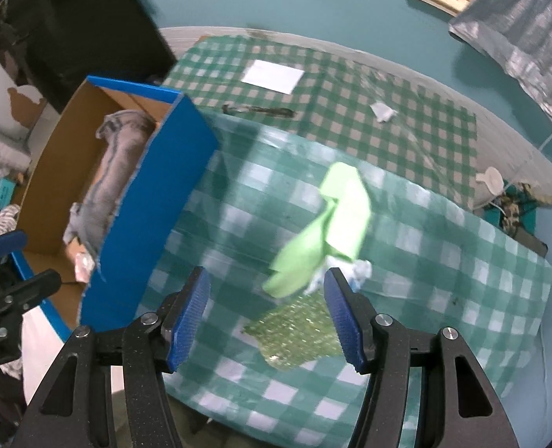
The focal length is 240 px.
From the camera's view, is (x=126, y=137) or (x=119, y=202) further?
(x=126, y=137)

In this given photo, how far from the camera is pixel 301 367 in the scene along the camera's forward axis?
249mm

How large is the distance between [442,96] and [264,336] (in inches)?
35.35

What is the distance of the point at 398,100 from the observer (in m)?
0.637

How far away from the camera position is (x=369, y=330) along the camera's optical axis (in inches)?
2.92

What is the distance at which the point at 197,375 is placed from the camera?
0.842ft

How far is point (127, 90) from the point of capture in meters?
0.226

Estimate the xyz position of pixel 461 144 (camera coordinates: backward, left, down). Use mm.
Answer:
(-586, -614, -251)

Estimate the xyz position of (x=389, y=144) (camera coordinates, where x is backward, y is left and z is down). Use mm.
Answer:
(-628, -336, -231)

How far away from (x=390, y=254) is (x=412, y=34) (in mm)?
682

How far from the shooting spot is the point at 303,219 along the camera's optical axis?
10.90 inches

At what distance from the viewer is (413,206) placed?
0.869ft

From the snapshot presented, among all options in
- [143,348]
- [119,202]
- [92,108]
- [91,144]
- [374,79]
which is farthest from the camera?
[374,79]

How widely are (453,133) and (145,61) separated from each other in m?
1.329

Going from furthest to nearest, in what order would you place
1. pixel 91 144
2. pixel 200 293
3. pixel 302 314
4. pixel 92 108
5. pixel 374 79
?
1. pixel 374 79
2. pixel 91 144
3. pixel 92 108
4. pixel 302 314
5. pixel 200 293

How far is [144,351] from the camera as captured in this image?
0.192ft

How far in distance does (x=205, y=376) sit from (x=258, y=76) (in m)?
0.844

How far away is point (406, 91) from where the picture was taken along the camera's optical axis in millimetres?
631

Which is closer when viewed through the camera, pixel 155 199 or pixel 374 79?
pixel 155 199

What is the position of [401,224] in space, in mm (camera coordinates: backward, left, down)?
(-264, -152, 1)

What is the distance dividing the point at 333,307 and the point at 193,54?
1.033 m

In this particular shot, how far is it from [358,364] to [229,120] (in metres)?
0.318

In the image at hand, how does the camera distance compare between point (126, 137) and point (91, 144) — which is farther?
point (91, 144)
